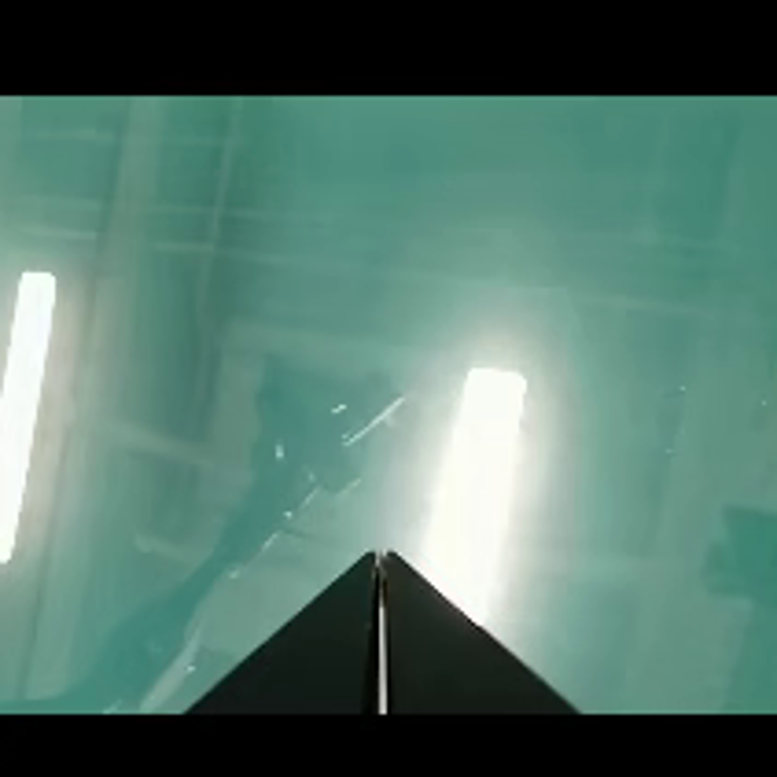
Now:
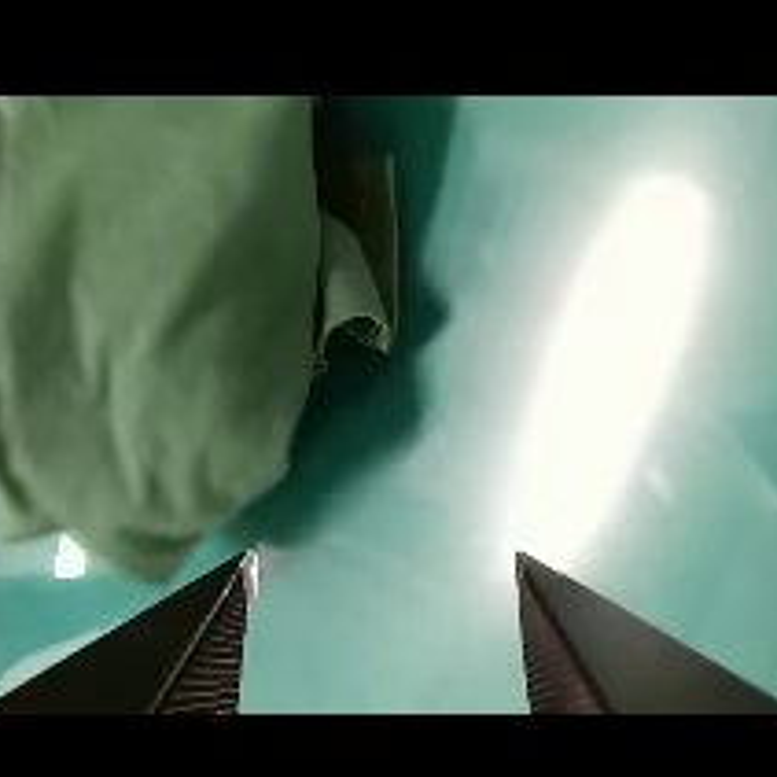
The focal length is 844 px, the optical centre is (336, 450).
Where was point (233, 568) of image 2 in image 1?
on the gripper
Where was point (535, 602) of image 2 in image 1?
on the gripper
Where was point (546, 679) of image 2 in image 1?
on the gripper
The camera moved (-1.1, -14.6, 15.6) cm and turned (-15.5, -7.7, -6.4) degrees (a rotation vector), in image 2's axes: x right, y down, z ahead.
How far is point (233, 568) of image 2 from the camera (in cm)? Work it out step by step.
In image 1: it moves with the camera, so can't triangulate
Depth ≈ 15.9 cm
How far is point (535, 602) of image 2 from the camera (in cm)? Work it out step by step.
In image 1: it moves with the camera, so can't triangulate
Depth ≈ 15.7 cm
